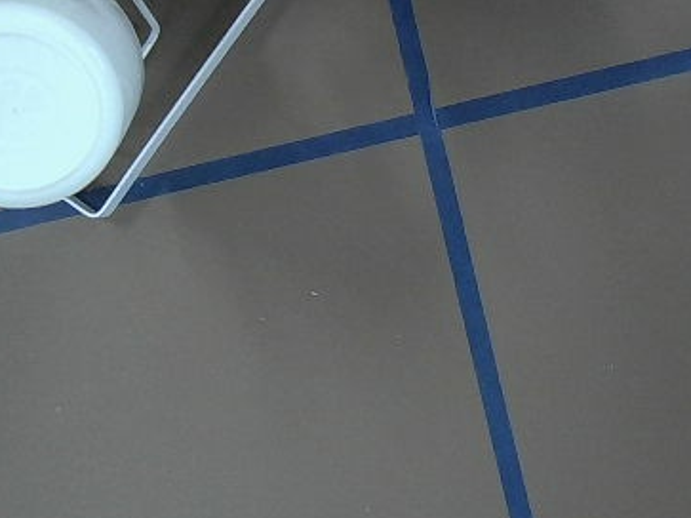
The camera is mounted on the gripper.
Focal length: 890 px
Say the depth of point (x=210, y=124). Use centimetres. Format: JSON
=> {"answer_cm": 39.9}
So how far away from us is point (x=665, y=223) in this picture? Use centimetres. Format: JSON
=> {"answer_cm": 39.5}
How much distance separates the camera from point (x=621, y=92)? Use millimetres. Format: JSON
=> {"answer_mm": 392}
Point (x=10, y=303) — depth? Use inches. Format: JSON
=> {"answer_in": 16.0}
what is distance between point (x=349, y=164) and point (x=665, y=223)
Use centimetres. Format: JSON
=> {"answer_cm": 14.3}
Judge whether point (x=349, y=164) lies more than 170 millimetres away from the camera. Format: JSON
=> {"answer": true}
